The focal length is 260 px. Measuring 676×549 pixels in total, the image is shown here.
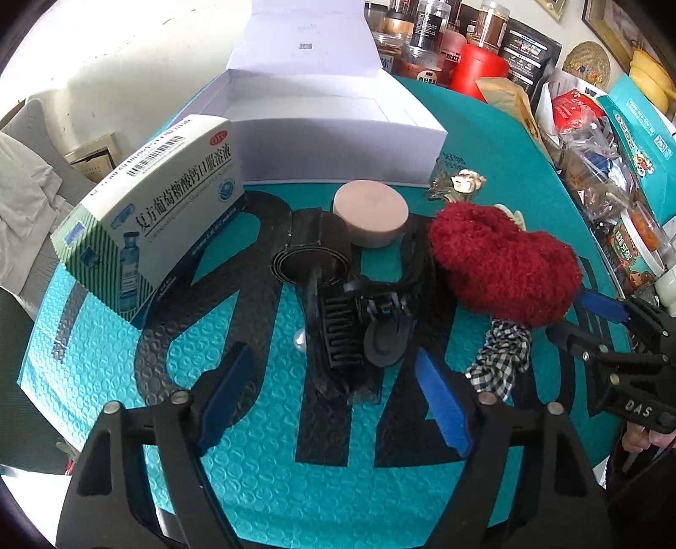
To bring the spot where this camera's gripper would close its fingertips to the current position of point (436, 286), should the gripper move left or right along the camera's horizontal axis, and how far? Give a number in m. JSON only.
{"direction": "right", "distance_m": 0.067}

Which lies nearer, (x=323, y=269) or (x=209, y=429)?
(x=209, y=429)

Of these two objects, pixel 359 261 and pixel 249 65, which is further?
pixel 249 65

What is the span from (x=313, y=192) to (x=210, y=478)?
20.5cm

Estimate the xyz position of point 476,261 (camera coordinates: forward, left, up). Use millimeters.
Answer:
(121, -74, 6)

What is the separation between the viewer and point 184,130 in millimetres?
116

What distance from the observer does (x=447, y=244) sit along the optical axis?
131 mm

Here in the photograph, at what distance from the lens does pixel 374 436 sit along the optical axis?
0.358 feet

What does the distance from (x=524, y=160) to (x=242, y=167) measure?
413 millimetres

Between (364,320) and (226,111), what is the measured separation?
333 millimetres

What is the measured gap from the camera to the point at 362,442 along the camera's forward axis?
0.107m

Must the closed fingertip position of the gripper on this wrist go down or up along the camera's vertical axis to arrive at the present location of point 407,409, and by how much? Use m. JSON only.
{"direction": "down", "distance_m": 0.036}

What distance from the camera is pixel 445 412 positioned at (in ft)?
0.235

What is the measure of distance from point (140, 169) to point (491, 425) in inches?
6.95

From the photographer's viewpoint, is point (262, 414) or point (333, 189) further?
point (333, 189)

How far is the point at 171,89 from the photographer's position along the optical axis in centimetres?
44.0

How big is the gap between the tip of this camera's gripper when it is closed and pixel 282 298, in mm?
39

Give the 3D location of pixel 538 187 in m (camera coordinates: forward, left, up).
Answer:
(0.271, -0.290, 0.120)

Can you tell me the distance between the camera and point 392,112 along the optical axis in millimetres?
276

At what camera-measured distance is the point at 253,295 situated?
0.147 m

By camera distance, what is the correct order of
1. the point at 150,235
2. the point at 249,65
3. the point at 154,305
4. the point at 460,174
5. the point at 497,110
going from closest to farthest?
the point at 150,235
the point at 154,305
the point at 460,174
the point at 249,65
the point at 497,110

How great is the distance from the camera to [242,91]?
299 millimetres

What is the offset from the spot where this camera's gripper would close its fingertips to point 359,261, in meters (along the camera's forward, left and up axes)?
(0.037, -0.016, 0.042)

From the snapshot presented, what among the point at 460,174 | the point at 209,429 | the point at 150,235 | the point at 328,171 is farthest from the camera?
the point at 328,171

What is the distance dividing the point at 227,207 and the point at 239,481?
0.545 feet

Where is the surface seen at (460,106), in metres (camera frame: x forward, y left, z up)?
(0.348, -0.221, 0.291)

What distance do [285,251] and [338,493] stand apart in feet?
0.402
